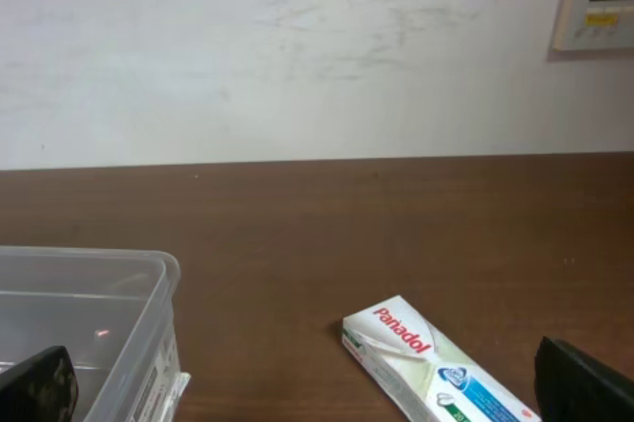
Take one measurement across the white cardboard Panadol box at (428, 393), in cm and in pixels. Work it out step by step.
Physical size ~ 5.0 cm
Endpoints: (408, 417), (463, 354)
Size in the image = sqrt((463 - 408)**2 + (417 - 354)**2) = 84 px
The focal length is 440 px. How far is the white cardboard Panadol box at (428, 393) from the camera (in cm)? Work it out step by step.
Distance = focal length * physical size / size in the image = 440 * 5.0 / 84 = 26.2 cm
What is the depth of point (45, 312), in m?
0.28
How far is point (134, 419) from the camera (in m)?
0.21
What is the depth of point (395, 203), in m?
0.51
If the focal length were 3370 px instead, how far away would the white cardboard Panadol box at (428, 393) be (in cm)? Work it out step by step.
Distance = focal length * physical size / size in the image = 3370 * 5.0 / 84 = 200.6 cm
